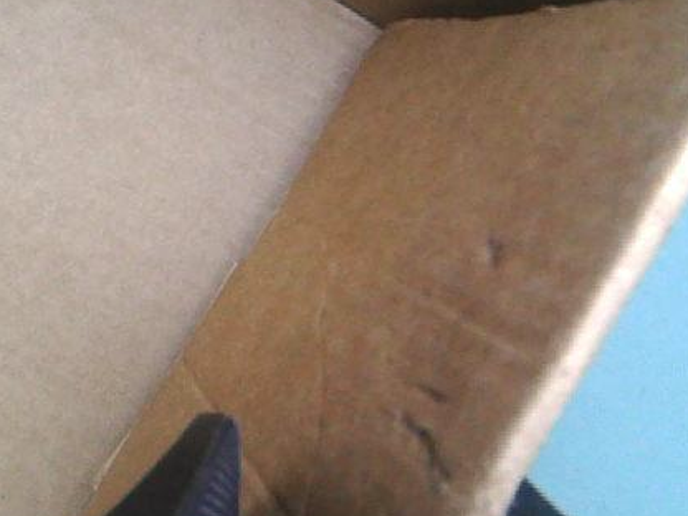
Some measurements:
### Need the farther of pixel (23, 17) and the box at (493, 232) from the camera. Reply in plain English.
Of pixel (23, 17) and the box at (493, 232), the camera is farther from pixel (23, 17).

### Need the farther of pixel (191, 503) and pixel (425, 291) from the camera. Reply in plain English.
Of pixel (191, 503) and pixel (425, 291), the camera is farther from pixel (425, 291).

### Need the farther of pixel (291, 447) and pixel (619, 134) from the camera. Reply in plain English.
Of pixel (291, 447) and pixel (619, 134), the camera is farther from pixel (291, 447).

